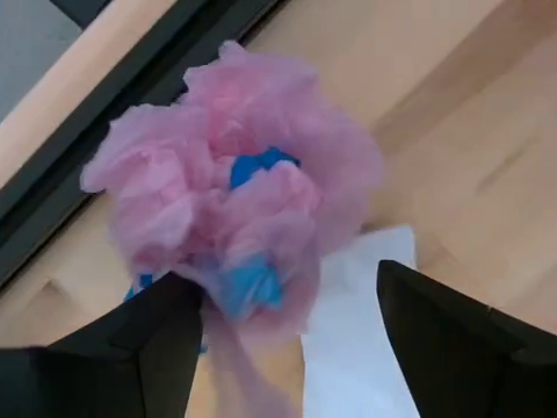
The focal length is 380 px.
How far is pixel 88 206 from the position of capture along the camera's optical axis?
0.136m

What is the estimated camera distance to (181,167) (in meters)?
0.089

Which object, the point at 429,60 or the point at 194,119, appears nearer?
the point at 194,119

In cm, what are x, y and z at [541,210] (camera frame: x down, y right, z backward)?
(0.1, 10.0, -14.5)

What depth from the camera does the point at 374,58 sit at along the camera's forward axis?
0.135 metres

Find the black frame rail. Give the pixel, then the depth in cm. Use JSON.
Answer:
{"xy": [67, 197], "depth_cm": 12.9}

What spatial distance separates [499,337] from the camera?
0.209 feet

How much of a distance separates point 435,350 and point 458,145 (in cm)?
8.8

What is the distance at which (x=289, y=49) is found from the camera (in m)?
0.133

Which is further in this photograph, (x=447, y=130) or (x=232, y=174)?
(x=447, y=130)

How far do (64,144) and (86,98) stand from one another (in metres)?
0.017

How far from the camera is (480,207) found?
14.4 cm

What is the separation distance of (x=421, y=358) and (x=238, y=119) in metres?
0.072

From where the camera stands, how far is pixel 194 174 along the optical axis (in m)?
0.090

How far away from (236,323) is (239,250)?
20 millimetres

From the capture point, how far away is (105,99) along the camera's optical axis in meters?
0.122

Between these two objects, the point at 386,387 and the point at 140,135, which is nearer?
the point at 140,135

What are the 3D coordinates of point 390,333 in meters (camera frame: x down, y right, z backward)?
(0.033, 0.029, -0.098)
